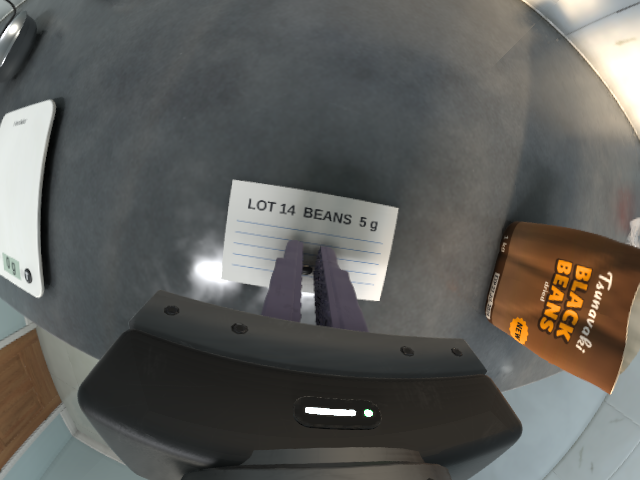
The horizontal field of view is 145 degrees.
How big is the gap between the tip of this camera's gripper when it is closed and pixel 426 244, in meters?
0.099

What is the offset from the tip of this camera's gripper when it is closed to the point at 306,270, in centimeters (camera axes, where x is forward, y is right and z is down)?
(-0.3, -0.1, 0.8)

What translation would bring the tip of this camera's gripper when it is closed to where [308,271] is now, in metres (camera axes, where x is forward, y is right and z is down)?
(-0.002, 0.000, 0.009)

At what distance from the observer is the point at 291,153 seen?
177 millimetres

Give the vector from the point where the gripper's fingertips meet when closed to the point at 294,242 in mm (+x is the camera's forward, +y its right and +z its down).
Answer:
(-12, -9, -12)

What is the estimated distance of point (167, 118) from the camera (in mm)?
163

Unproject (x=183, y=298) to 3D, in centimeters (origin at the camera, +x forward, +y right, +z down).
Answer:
(6.8, -4.2, 1.8)

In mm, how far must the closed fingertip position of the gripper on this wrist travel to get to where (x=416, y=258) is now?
89

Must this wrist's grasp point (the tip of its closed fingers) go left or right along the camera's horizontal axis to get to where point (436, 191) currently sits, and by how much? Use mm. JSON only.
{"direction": "right", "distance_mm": 105}

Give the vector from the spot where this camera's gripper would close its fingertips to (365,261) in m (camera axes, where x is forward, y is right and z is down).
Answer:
(0.007, 0.044, 0.003)

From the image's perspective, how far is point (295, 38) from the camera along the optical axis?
0.534 ft

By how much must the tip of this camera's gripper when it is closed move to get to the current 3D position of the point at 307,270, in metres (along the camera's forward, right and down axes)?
(-0.003, 0.000, 0.008)

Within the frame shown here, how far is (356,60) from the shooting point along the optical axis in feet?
0.558

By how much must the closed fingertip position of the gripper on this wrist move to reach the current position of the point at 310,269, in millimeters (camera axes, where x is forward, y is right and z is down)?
(-2, 2, 8)

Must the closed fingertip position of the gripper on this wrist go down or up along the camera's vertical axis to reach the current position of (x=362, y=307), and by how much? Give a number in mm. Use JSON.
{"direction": "down", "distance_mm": 41}

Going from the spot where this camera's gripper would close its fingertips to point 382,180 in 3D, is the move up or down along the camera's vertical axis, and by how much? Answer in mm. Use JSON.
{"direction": "up", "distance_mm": 59}

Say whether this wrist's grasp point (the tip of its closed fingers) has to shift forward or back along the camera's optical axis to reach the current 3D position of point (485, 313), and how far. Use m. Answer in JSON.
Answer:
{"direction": "forward", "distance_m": 0.025}
